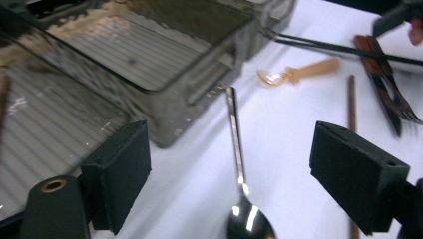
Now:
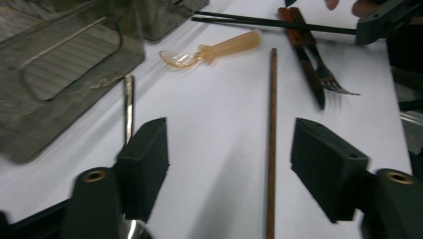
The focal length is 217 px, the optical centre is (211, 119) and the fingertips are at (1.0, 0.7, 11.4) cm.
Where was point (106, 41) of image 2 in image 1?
[222, 62]
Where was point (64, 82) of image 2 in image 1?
[201, 91]
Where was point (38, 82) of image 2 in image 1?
[191, 92]
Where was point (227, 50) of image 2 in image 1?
[310, 73]
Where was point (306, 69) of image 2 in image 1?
[383, 97]
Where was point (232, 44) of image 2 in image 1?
[316, 68]
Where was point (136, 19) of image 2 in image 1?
[244, 45]
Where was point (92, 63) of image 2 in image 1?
[215, 78]
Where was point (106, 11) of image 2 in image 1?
[233, 41]
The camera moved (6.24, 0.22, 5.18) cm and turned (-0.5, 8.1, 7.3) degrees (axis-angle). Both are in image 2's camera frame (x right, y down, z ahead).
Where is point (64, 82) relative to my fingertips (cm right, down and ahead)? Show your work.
In image 1: (201, 91)
Lens distortion: small
With the camera's turn undone = (201, 91) rotated by (0.5, -8.1, -7.3) degrees = (166, 92)
Shift in x = 166 - 64 = 102 px
Pixels from centre = 166 - 211 = -45 px
Depth = (focal length × move right - pixels from centre × move ahead) / shift = (217 × 6.24 - (-45) × 5.18) / 102 = (1354.08 - (-233.1)) / 102 = 1587.18 / 102 = 15.6 cm
Right of the camera = (x - centre x) × depth / focal length = (64 - 211) × 15.6 / 217 = -10.6 cm
Down from the camera = (y - centre y) × depth / focal length = (82 - 119) × 15.6 / 217 = -2.7 cm
Offset = (right, down, depth) - fingertips = (-10.6, -2.7, 15.6) - (1.0, 0.7, 11.4) = (-11.6, -3.4, 4.2) cm
Between the fingers? no
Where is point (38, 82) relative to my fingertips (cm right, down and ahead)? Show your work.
In image 1: (191, 92)
Lens distortion: small
With the camera's turn undone = (191, 92) rotated by (0.5, -8.1, -7.3) degrees = (156, 94)
Shift in x = 156 - 38 = 118 px
Pixels from centre = 156 - 211 = -55 px
Depth = (focal length × move right - pixels from centre × move ahead) / shift = (217 × 6.24 - (-55) × 5.18) / 118 = (1354.08 - (-284.9)) / 118 = 1638.98 / 118 = 13.9 cm
Right of the camera = (x - centre x) × depth / focal length = (38 - 211) × 13.9 / 217 = -11.1 cm
Down from the camera = (y - centre y) × depth / focal length = (82 - 119) × 13.9 / 217 = -2.4 cm
Offset = (right, down, depth) - fingertips = (-11.1, -2.4, 13.9) - (1.0, 0.7, 11.4) = (-12.1, -3.1, 2.5) cm
Between the fingers? no
